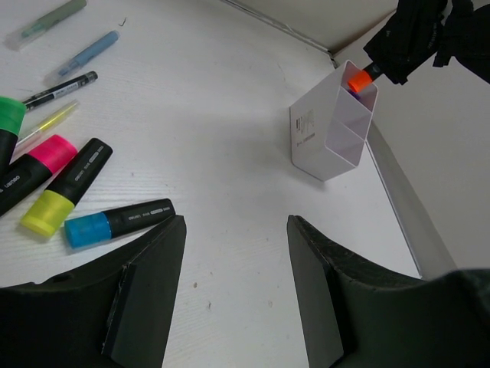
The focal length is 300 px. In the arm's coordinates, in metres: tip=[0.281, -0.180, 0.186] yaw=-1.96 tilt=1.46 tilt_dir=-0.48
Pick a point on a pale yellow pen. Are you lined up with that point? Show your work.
Pale yellow pen: pixel (31, 136)
Going straight down, the gripper lands at: (119, 286)
Offset right in the picture: about -0.106 m
Offset up in the picture: about 0.112 m
Picture right, in the arm's axes = (cos(yaw), sin(yaw)) = (cos(-1.96), sin(-1.96)) = (-0.379, -0.925)
Picture up, in the arm's axes = (-sin(yaw), cos(yaw)) = (0.925, -0.379)
Move = offset right * picture right + offset up * picture up = -0.106 * (-0.379, -0.925) + 0.112 * (0.925, -0.379) = (0.144, 0.056) m
Target = tip + move = (0.281, -0.180) + (0.144, 0.056) = (0.425, -0.124) m
Distance to move = sqrt(0.144^2 + 0.056^2) = 0.155 m
Lined up (within 0.02 m)? 0.155 >= 0.02, so no
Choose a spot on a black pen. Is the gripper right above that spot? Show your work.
Black pen: pixel (70, 86)
Going straight down, the gripper lands at: (119, 286)
Offset right in the picture: about -0.094 m
Offset up in the picture: about 0.183 m
Picture right, in the arm's axes = (cos(yaw), sin(yaw)) = (cos(-1.96), sin(-1.96)) = (-0.379, -0.925)
Picture up, in the arm's axes = (-sin(yaw), cos(yaw)) = (0.925, -0.379)
Move = offset right * picture right + offset up * picture up = -0.094 * (-0.379, -0.925) + 0.183 * (0.925, -0.379) = (0.205, 0.018) m
Target = tip + move = (0.281, -0.180) + (0.205, 0.018) = (0.486, -0.162) m
Distance to move = sqrt(0.205^2 + 0.018^2) = 0.206 m
Lined up (within 0.02 m)? 0.206 >= 0.02, so no
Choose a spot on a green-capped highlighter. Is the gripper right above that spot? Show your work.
Green-capped highlighter: pixel (12, 110)
Going straight down, the gripper lands at: (119, 286)
Offset right in the picture: about -0.123 m
Offset up in the picture: about 0.119 m
Picture right, in the arm's axes = (cos(yaw), sin(yaw)) = (cos(-1.96), sin(-1.96)) = (-0.379, -0.925)
Picture up, in the arm's axes = (-sin(yaw), cos(yaw)) = (0.925, -0.379)
Move = offset right * picture right + offset up * picture up = -0.123 * (-0.379, -0.925) + 0.119 * (0.925, -0.379) = (0.157, 0.069) m
Target = tip + move = (0.281, -0.180) + (0.157, 0.069) = (0.438, -0.111) m
Distance to move = sqrt(0.157^2 + 0.069^2) = 0.171 m
Lined up (within 0.02 m)? 0.171 >= 0.02, so no
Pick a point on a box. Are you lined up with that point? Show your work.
Box: pixel (331, 122)
Going straight down, the gripper lands at: (119, 286)
Offset right in the picture: about 0.244 m
Offset up in the picture: about 0.271 m
Picture right, in the arm's axes = (cos(yaw), sin(yaw)) = (cos(-1.96), sin(-1.96)) = (-0.379, -0.925)
Picture up, in the arm's axes = (-sin(yaw), cos(yaw)) = (0.925, -0.379)
Move = offset right * picture right + offset up * picture up = 0.244 * (-0.379, -0.925) + 0.271 * (0.925, -0.379) = (0.158, -0.328) m
Target = tip + move = (0.281, -0.180) + (0.158, -0.328) = (0.439, -0.508) m
Distance to move = sqrt(0.158^2 + (-0.328)^2) = 0.364 m
Lined up (within 0.02 m)? 0.364 >= 0.02, so no
